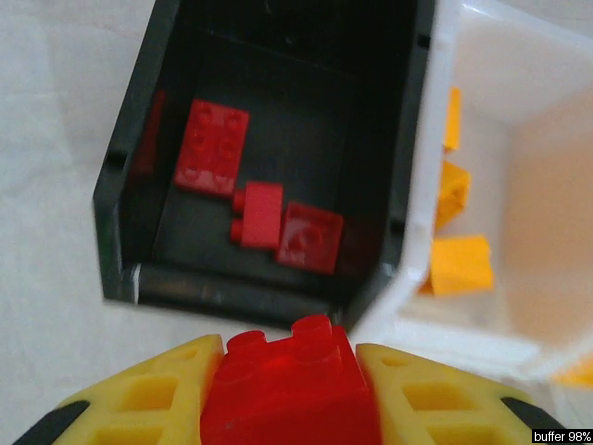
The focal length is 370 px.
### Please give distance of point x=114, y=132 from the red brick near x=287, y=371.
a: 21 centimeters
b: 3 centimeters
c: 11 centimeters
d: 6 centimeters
c

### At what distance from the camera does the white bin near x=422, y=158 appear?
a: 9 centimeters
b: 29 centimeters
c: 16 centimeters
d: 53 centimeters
c

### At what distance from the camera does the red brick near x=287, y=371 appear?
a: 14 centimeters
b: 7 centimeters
b

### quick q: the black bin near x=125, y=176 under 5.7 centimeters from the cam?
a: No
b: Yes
a

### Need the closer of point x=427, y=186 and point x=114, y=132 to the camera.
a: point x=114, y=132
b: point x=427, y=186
a

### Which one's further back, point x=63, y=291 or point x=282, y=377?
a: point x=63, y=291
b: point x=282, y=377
a

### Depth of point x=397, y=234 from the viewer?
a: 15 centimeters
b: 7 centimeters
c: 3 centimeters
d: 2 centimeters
a

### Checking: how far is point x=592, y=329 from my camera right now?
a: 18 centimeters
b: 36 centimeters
a

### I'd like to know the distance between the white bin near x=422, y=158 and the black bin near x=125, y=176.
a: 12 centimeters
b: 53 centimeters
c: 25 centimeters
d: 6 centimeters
a

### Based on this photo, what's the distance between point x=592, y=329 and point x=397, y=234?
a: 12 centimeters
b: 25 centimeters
a

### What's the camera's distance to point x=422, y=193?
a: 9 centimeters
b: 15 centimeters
b

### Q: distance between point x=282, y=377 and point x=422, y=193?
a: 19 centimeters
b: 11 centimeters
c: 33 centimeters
b

